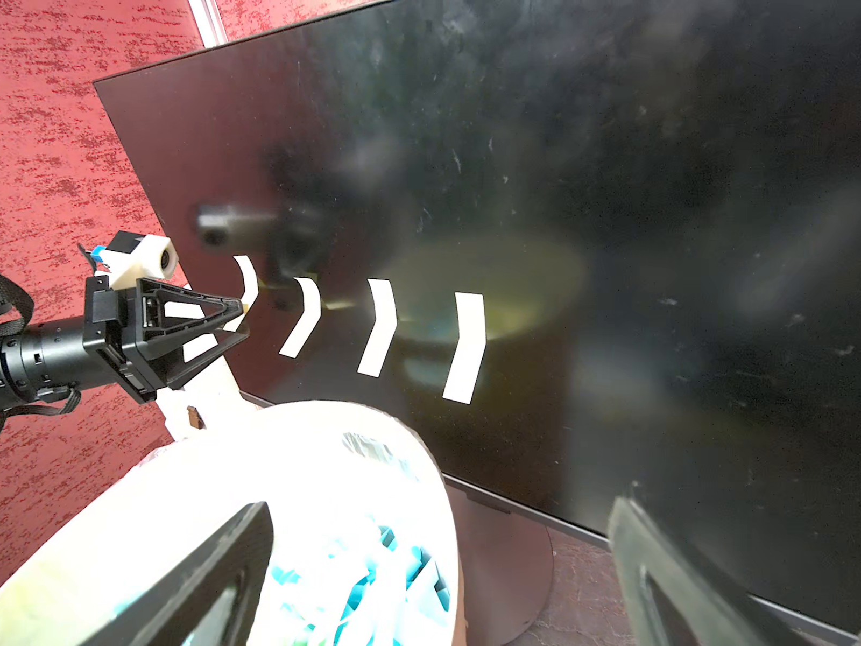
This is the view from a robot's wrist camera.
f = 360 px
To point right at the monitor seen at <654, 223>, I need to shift 102 millimetres to the right and 48 millimetres up.
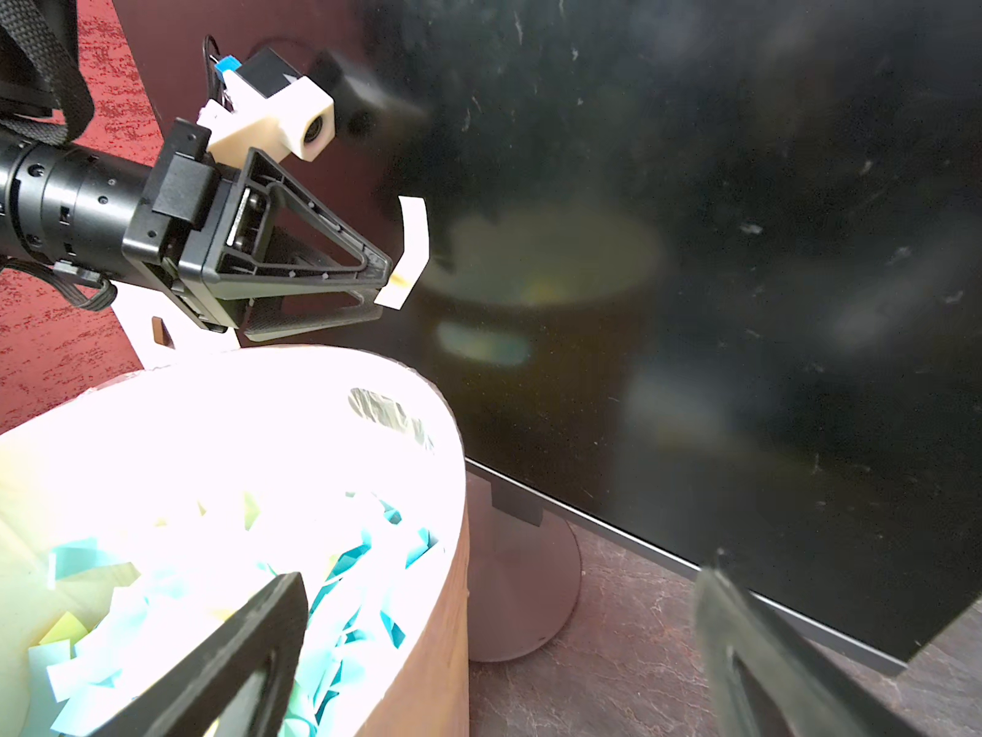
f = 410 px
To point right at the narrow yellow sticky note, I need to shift 55 millimetres to the left and 29 millimetres up.
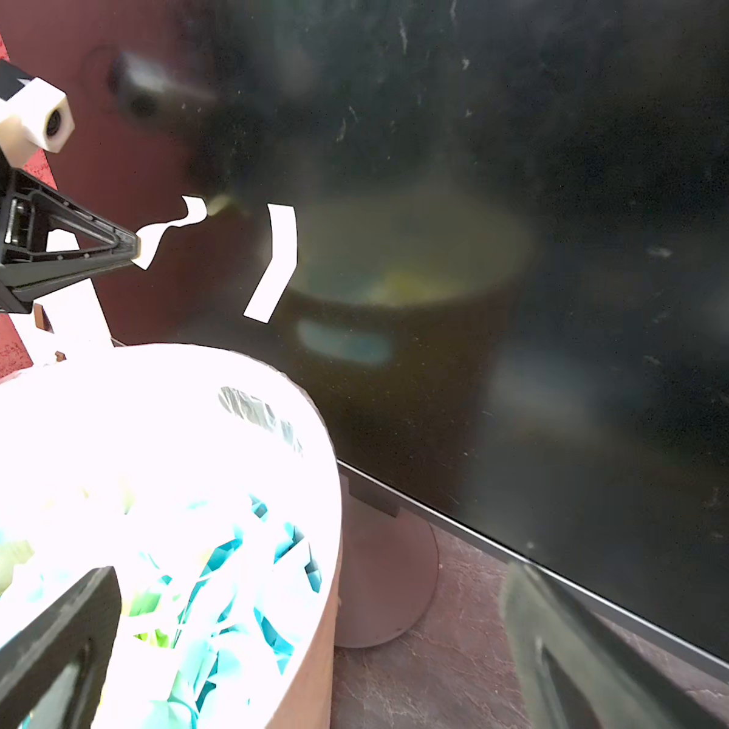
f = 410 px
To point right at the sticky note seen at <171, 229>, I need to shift 113 millimetres to the left and 26 millimetres up.
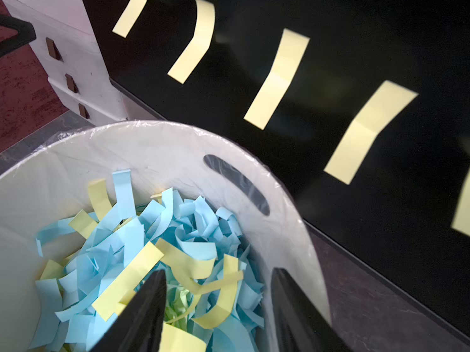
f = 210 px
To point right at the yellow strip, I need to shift 85 millimetres to the left and 100 millimetres down.
